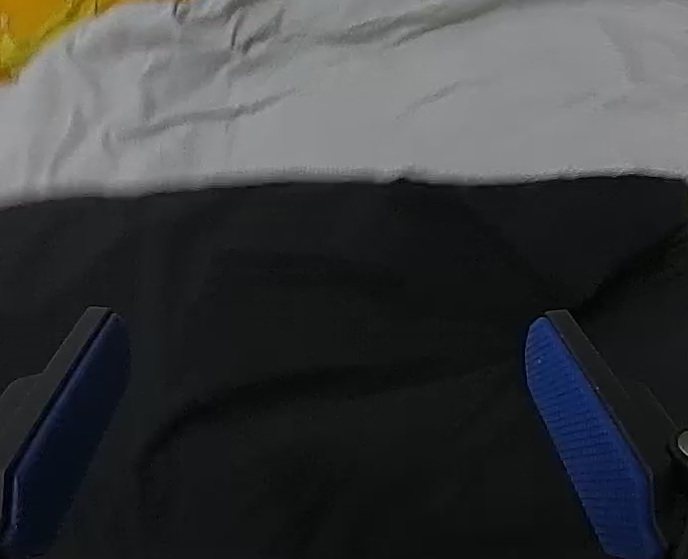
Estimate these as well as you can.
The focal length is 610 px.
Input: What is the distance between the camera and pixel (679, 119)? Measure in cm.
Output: It's roughly 42 cm from the lens.
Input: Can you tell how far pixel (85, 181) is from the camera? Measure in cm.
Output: 65 cm, roughly.
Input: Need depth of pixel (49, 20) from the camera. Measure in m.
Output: Roughly 1.02 m from the viewpoint.
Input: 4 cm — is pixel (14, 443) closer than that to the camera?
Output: Nope.
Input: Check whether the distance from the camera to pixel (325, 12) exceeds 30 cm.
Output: Yep.
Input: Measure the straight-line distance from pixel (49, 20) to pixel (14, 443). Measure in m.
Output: That's roughly 1.20 m.
